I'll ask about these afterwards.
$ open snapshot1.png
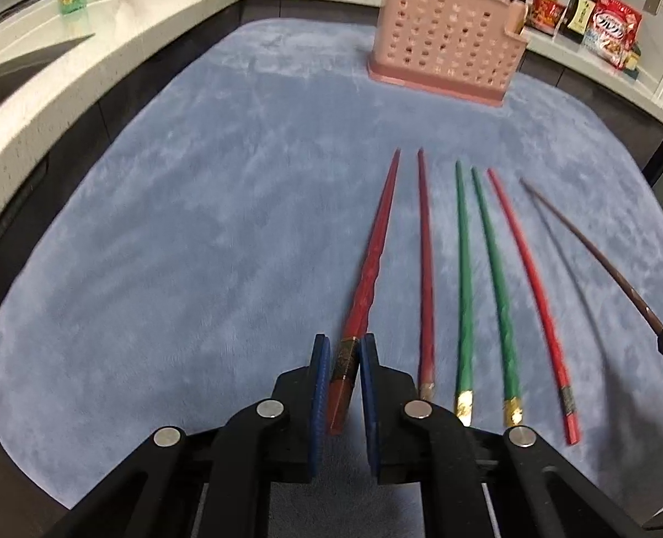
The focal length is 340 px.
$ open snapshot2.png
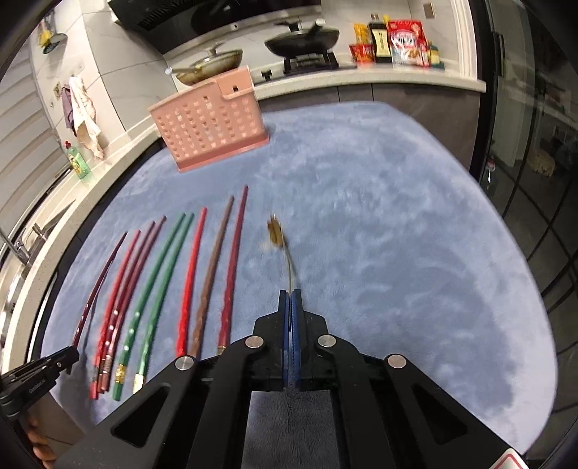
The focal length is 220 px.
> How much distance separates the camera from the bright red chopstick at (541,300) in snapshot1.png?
202 millimetres
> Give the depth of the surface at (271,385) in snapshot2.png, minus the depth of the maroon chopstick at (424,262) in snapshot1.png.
-144 millimetres
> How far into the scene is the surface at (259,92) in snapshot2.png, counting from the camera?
592 millimetres
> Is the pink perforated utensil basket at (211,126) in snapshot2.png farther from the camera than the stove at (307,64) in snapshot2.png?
no
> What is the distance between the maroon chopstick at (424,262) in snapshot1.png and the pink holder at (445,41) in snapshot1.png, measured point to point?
275 millimetres
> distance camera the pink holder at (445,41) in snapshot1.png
302 millimetres
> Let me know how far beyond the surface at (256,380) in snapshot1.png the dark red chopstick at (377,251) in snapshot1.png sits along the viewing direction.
49 millimetres
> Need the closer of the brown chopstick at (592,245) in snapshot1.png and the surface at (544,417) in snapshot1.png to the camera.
the surface at (544,417) in snapshot1.png
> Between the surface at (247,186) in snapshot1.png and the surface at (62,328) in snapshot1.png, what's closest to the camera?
the surface at (62,328) in snapshot1.png
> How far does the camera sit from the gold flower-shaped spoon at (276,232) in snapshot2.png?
208 millimetres
